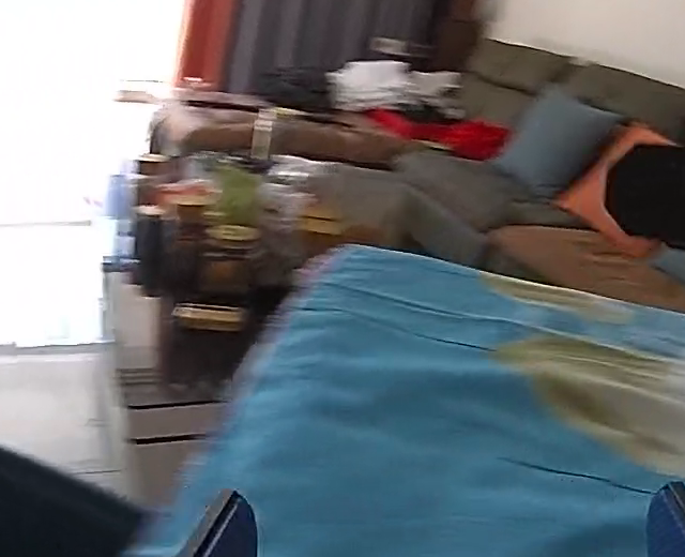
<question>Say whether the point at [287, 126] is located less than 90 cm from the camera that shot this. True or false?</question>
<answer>False</answer>
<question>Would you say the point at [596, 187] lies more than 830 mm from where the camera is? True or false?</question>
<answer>True</answer>
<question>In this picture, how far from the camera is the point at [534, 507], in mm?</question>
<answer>255 mm</answer>
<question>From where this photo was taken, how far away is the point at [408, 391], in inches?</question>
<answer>12.7 in</answer>
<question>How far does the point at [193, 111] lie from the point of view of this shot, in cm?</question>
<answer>258.9 cm</answer>
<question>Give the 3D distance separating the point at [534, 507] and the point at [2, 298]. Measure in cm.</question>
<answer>198.8 cm</answer>
